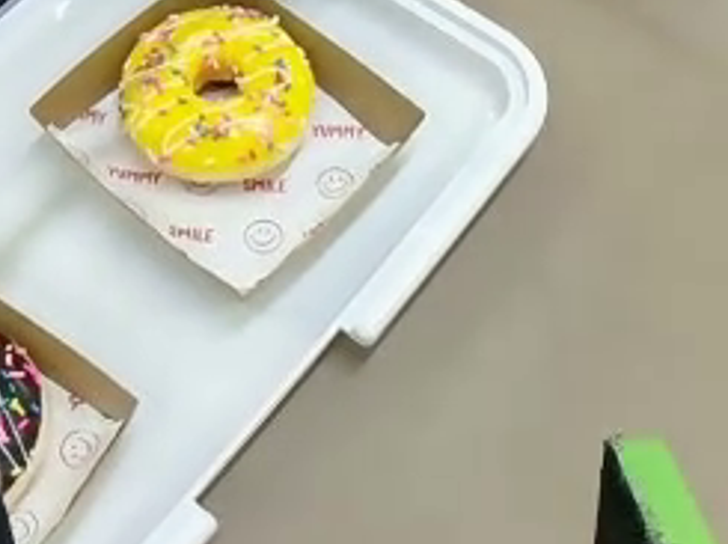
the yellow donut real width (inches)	3.6
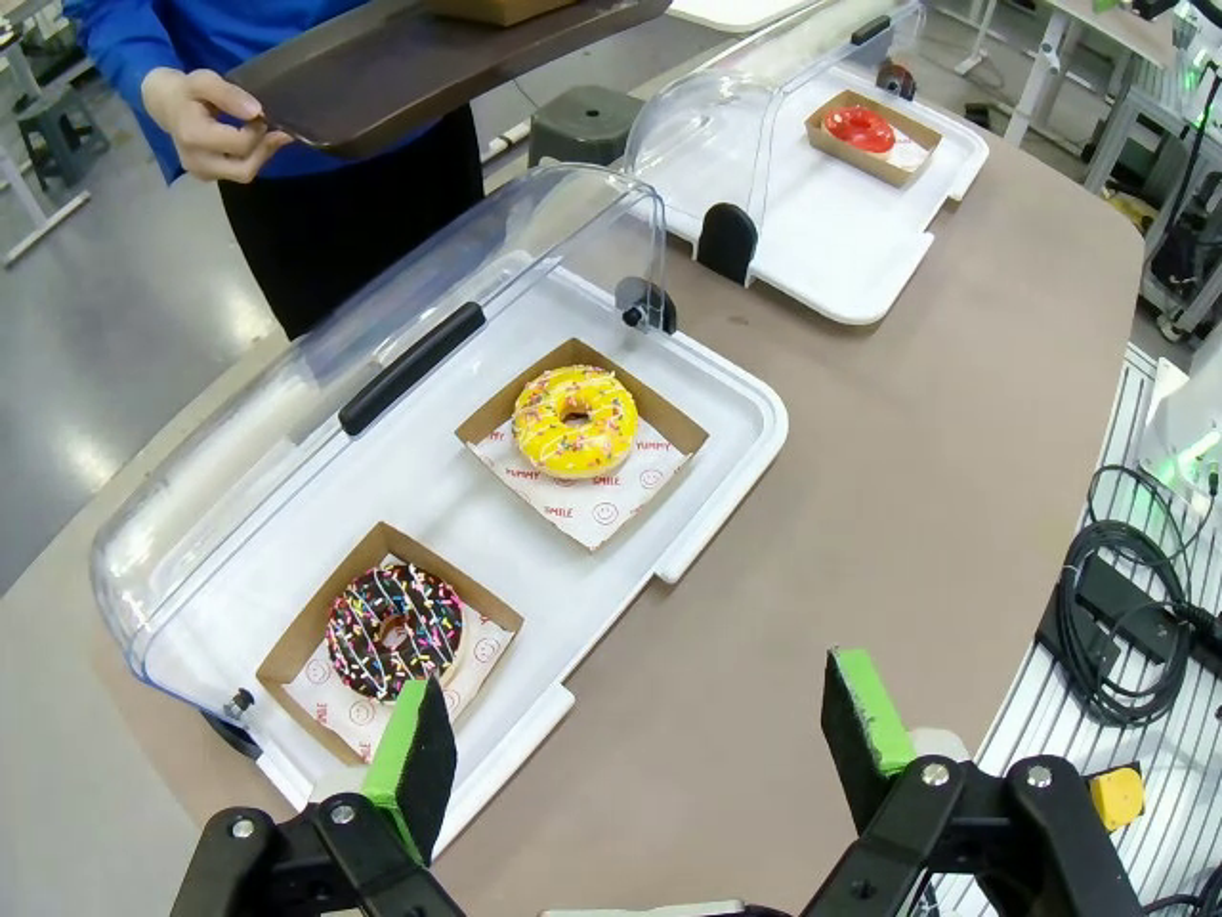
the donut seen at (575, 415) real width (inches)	3.5
